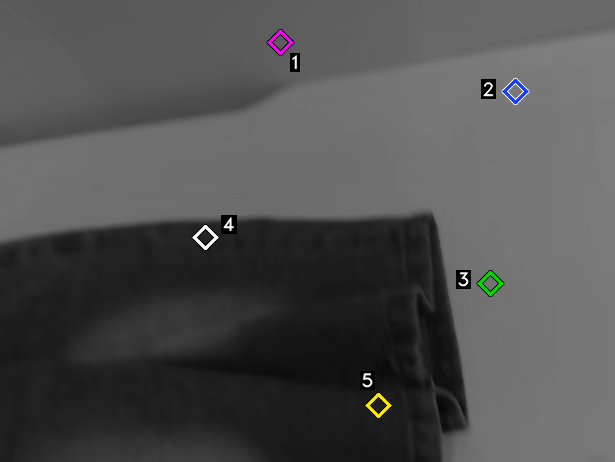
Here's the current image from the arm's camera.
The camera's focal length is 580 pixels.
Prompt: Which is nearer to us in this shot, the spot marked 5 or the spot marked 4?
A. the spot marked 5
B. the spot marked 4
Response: A

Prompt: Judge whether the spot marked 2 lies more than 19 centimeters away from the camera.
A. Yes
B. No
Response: A

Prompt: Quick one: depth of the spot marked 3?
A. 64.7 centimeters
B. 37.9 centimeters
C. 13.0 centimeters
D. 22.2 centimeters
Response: B

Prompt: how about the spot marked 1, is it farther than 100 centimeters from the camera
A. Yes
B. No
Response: B

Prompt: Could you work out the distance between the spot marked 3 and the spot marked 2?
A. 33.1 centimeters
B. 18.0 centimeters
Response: B

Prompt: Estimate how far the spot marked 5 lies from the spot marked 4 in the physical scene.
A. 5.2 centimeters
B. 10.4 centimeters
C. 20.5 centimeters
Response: C

